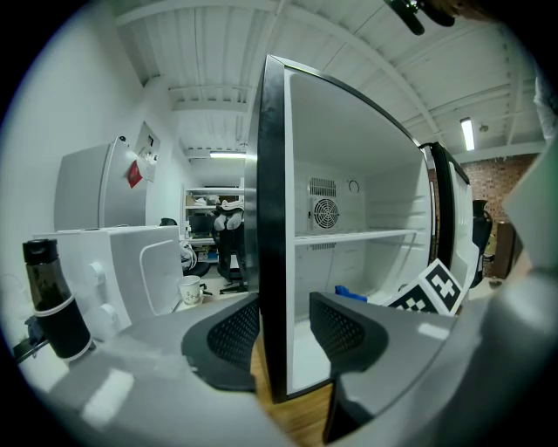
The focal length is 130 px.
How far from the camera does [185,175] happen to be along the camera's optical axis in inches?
104.98

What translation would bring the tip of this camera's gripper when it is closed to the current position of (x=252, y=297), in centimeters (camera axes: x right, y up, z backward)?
(-3.2, 0.0, 1.8)

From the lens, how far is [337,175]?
368 millimetres

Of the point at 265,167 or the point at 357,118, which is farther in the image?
the point at 357,118

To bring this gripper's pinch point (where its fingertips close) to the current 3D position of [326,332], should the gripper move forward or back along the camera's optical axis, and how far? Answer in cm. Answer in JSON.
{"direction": "back", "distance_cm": 3.7}

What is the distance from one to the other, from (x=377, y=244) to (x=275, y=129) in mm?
432

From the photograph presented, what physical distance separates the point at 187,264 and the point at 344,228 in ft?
5.75

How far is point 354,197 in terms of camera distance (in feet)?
1.28

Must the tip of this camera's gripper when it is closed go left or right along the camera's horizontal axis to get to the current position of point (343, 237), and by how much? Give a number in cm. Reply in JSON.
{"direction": "right", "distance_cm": 7.0}

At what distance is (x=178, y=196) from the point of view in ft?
7.63

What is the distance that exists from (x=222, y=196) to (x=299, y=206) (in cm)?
337.2

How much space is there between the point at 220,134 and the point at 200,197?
1.57 m

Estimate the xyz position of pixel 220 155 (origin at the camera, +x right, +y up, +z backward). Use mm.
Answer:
(-1351, 1508, -2426)

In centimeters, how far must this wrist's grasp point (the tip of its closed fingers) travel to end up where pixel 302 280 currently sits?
25.3

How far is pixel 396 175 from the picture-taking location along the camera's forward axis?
29.1 cm

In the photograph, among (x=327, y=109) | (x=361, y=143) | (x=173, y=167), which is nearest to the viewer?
(x=327, y=109)

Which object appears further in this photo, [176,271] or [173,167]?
[173,167]

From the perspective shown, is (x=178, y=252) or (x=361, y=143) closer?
(x=361, y=143)

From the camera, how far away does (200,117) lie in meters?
1.70

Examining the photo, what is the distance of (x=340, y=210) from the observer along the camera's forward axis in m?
0.37

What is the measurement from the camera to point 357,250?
15.92 inches

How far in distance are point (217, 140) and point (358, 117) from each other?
337.6cm

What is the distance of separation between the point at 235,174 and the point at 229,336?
3818 millimetres

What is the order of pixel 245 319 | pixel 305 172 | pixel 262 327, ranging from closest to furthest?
pixel 245 319 → pixel 262 327 → pixel 305 172

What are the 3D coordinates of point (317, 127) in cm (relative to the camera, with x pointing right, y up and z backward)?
(5.8, 17.1, -19.2)

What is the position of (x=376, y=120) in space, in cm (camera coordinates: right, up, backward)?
(15.3, 17.6, -15.6)

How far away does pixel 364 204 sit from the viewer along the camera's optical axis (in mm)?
403
